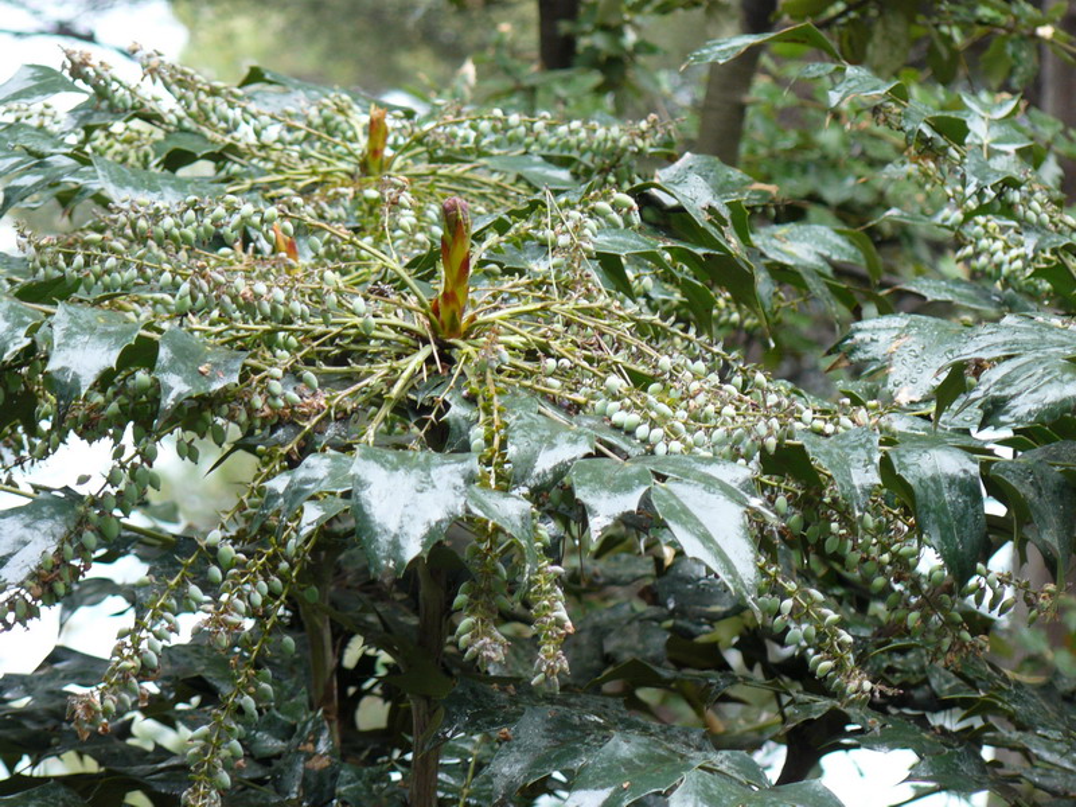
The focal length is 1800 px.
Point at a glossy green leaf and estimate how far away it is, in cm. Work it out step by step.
Location: (755, 39)
Opposite edges: (687, 57), (825, 36)
Size in the image = √((825 − 687)² + (57 − 36)²) = 140 px
Real size ≈ 8.3 cm
Depth = focal length × real size ÷ size in the image = 1800 × 8.3 ÷ 140 = 106.7 cm
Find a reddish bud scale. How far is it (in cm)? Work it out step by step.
Location: (453, 269)
Opposite edges: (449, 338), (457, 197)
Size in the image = √((457 − 449)² + (338 − 197)²) = 141 px
Real size ≈ 7.0 cm
Depth = focal length × real size ÷ size in the image = 1800 × 7.0 ÷ 141 = 89.4 cm
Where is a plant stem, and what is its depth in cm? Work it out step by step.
Location: (323, 643)
Opposite edges: (318, 552), (338, 748)
Size in the image = √((338 − 318)² + (748 − 552)²) = 197 px
Real size ≈ 12.0 cm
Depth = focal length × real size ÷ size in the image = 1800 × 12.0 ÷ 197 = 109.6 cm
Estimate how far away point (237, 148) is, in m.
1.125
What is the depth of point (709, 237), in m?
0.996
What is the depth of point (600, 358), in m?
0.885
